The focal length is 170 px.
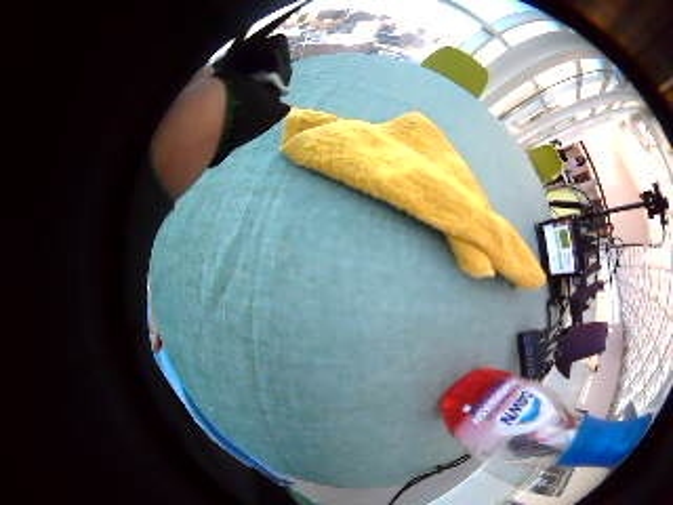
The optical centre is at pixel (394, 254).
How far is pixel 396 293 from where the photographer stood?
14.3cm

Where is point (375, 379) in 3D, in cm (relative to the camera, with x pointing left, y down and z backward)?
(1.6, 10.6, -12.0)

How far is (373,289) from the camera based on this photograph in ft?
0.45

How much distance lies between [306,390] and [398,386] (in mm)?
80

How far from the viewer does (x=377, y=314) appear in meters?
0.13

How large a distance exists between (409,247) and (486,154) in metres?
0.27

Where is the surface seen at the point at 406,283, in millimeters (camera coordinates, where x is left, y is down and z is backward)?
(-11, 25, -149)

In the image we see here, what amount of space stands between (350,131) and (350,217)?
8.1cm

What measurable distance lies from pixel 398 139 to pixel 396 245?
11.2 cm

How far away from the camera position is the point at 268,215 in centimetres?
11.5

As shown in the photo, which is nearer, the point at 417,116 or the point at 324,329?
the point at 324,329

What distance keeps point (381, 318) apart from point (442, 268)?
0.08 m

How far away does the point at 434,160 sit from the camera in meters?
0.16

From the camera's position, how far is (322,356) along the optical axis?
0.11 meters

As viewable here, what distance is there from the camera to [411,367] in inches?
5.28

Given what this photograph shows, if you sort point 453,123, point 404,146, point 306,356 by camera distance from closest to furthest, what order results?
point 306,356
point 404,146
point 453,123

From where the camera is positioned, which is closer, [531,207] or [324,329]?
[324,329]

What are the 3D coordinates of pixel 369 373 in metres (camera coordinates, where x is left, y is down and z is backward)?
(0.021, 0.098, -0.120)

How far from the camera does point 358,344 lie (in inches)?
4.83

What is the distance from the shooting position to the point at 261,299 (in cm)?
10.1

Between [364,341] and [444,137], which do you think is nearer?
[364,341]

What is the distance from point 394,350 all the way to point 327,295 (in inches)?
2.84

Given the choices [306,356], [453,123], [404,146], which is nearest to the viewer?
[306,356]
